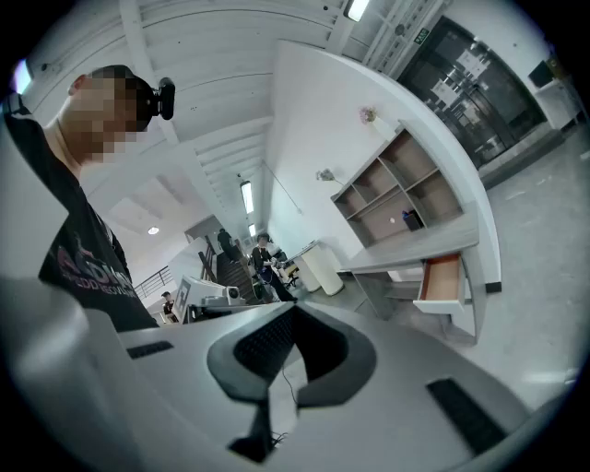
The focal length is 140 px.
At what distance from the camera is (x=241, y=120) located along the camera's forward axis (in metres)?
1.314

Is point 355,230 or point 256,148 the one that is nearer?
point 355,230

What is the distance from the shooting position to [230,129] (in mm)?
1298

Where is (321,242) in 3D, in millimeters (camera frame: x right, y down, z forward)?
(416, 122, 2189)

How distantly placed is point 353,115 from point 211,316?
1.227 meters

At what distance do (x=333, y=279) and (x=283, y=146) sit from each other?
1863 mm

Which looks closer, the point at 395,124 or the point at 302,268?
the point at 395,124

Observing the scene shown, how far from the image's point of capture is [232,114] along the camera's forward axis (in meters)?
1.234

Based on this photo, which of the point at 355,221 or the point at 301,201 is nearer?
the point at 355,221

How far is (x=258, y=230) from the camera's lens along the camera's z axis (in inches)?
191.21

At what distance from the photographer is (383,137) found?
689mm

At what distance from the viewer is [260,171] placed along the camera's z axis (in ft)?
8.662

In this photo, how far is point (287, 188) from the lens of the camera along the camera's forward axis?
7.255 ft

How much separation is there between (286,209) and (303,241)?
711 millimetres

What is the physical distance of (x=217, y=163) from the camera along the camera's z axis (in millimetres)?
1825

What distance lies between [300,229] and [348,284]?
4.253 ft

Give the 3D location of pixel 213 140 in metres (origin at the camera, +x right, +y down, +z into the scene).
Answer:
(-0.942, -1.095, 1.297)

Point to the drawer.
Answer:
[442, 282]
